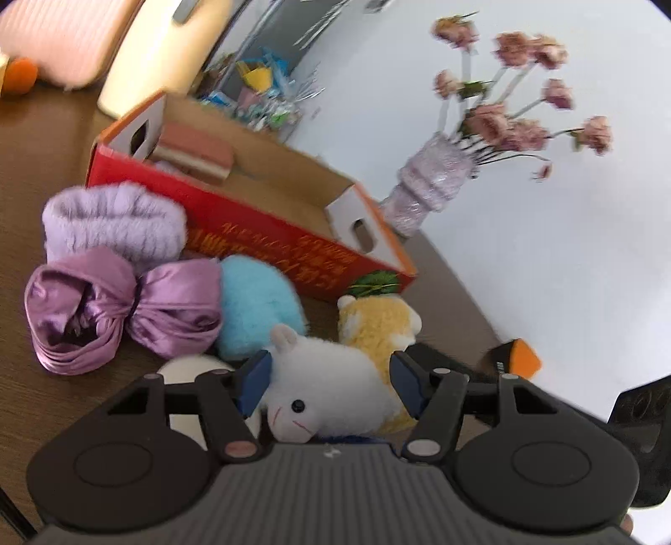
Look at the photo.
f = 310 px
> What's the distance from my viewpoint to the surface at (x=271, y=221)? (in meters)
Roughly 0.23 m.
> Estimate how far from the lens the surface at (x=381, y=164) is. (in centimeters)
Roughly 115 cm.
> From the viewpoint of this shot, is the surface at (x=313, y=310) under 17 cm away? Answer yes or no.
No.
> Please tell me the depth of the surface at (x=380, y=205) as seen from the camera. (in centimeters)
Roughly 70 cm.
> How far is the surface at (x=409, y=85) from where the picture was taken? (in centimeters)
Roughly 112 cm.
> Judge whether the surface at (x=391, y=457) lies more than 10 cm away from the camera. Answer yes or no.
No.
